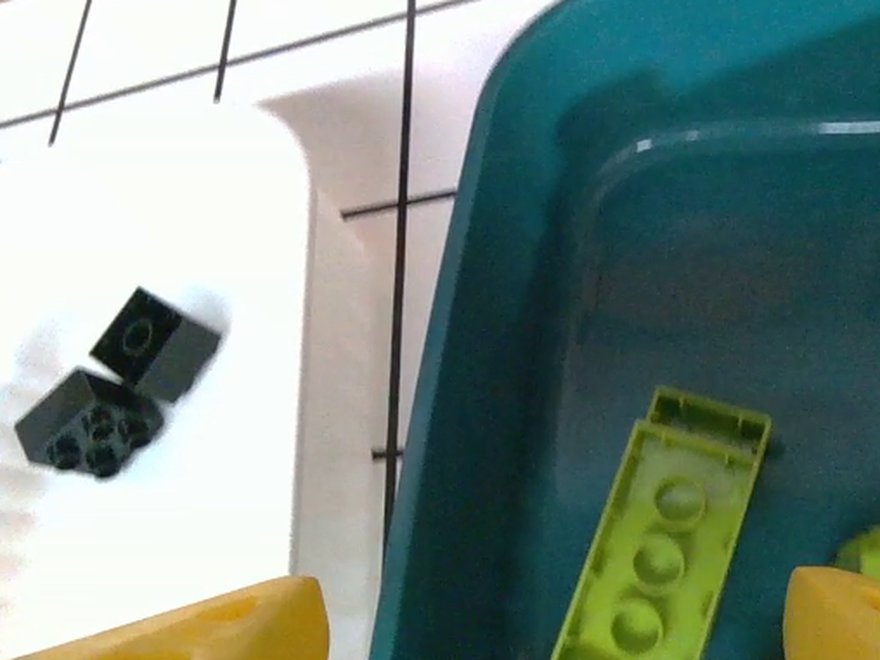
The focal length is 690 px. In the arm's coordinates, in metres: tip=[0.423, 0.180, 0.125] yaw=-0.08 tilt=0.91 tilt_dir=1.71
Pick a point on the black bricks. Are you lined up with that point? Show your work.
Black bricks: at (115, 392)
Going straight down, the gripper lands at: (640, 628)
Offset right in the picture ≈ -0.185 m
Offset up in the picture ≈ 0.082 m
Picture right, in the arm's axes = (cos(yaw), sin(yaw)) = (cos(-0.08), sin(-0.08)) = (0.997, -0.080)
Picture up, in the arm's axes = (-sin(yaw), cos(yaw)) = (0.080, 0.997)
Move = offset right × picture right + offset up × picture up = -0.185 × (0.997, -0.080) + 0.082 × (0.080, 0.997) = (-0.178, 0.097) m
Goal = tip + move = (0.423, 0.180) + (-0.178, 0.097) = (0.245, 0.277) m
Length of the move = √((-0.178)² + 0.097²) = 0.203 m
Lined up (within 0.02 m)? 0.203 ≥ 0.02, so no
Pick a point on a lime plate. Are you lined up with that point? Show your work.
Lime plate: at (664, 555)
Going straight down, the gripper lands at: (640, 628)
Offset right in the picture ≈ 0.007 m
Offset up in the picture ≈ 0.017 m
Picture right, in the arm's axes = (cos(yaw), sin(yaw)) = (cos(-0.08), sin(-0.08)) = (0.997, -0.080)
Picture up, in the arm's axes = (-sin(yaw), cos(yaw)) = (0.080, 0.997)
Move = offset right × picture right + offset up × picture up = 0.007 × (0.997, -0.080) + 0.017 × (0.080, 0.997) = (0.008, 0.016) m
Goal = tip + move = (0.423, 0.180) + (0.008, 0.016) = (0.431, 0.196) m
Length of the move = √(0.008² + 0.016²) = 0.018 m
Lined up (within 0.02 m)? 0.018 < 0.02, so yes
